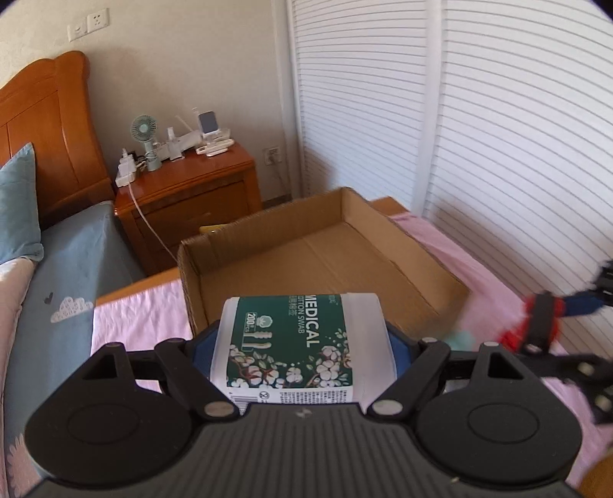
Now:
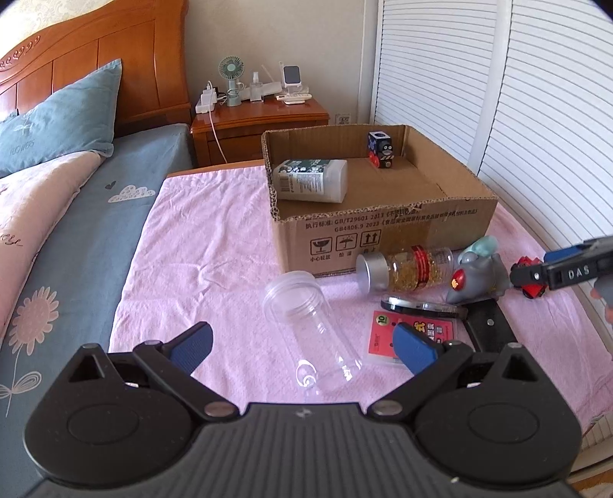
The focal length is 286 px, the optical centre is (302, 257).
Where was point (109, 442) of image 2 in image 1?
on the gripper
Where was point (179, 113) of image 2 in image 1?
[101, 189]
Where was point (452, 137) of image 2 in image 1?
[392, 158]
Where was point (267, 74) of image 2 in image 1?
[184, 124]
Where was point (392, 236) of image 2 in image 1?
hidden
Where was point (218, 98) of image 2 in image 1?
[137, 165]
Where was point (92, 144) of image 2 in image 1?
[21, 249]
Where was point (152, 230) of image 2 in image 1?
hidden
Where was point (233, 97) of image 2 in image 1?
[153, 160]
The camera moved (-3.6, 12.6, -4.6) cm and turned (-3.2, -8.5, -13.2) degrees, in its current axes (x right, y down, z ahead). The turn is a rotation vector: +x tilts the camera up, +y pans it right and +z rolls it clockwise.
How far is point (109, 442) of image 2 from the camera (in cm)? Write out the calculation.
Same point in image 1: it moves with the camera, so can't triangulate
Estimated depth ≈ 4.0 cm
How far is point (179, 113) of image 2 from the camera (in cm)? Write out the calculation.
Same point in image 1: (101, 189)
Lens distortion: too large to triangulate
Estimated depth ≈ 90.5 cm
